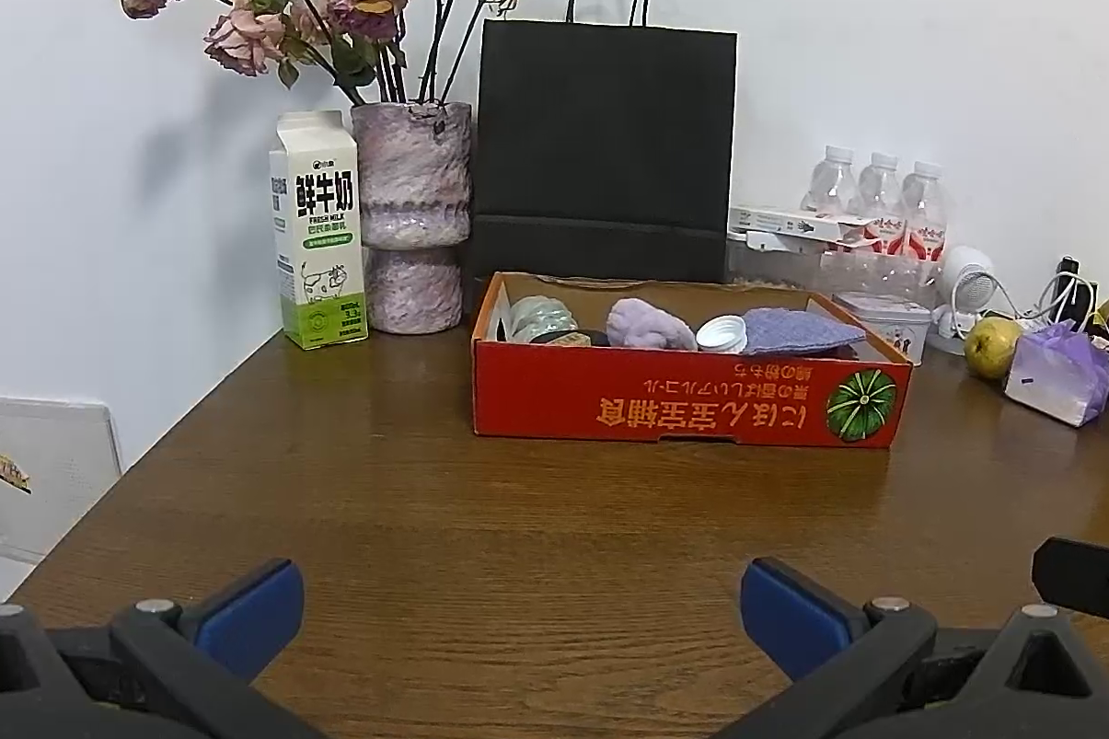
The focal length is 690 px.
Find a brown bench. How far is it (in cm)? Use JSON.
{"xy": [526, 507], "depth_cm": 40.3}
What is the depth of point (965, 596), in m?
0.310
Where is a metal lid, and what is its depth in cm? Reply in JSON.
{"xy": [721, 332], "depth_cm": 53.3}
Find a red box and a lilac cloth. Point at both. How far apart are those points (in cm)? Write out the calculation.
Red box: pixel (687, 400), depth ≈ 46.7 cm
Lilac cloth: pixel (651, 323), depth ≈ 49.5 cm
Gap in the image plane ≈ 6.0 cm
Depth gap = 49.5 - 46.7 = 2.8 cm
Total distance = sqrt(gap in the image plane^2 + depth gap^2) = sqrt(6.0^2 + 2.8^2) = 6.6 cm
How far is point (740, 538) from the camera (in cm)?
37.3
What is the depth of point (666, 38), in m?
0.585
